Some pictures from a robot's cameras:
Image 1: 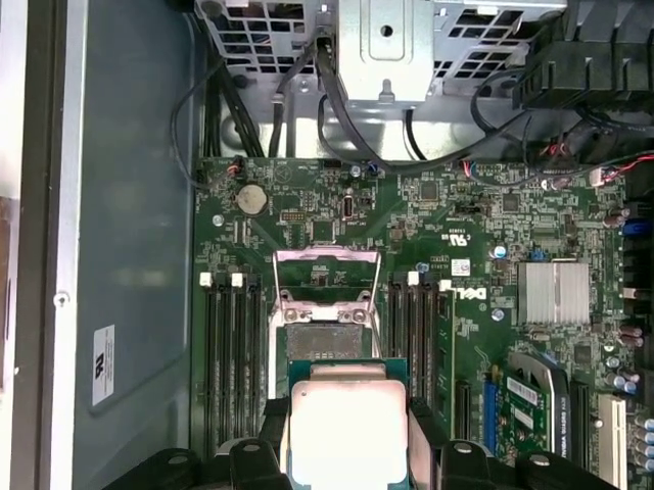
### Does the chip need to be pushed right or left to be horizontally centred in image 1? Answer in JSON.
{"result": "left"}

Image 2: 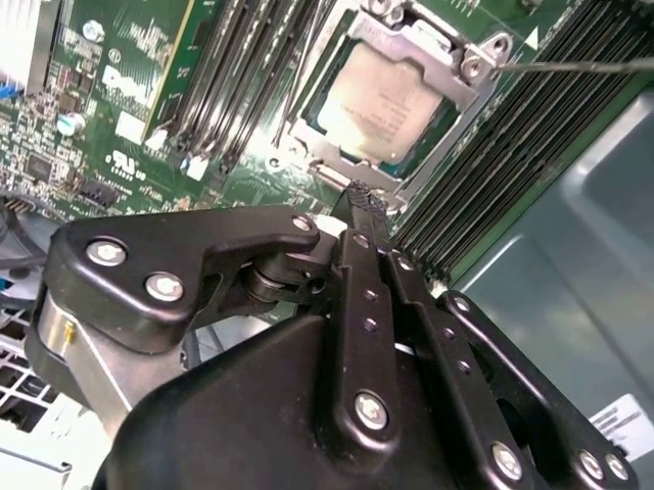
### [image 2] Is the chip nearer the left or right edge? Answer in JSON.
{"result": "left"}

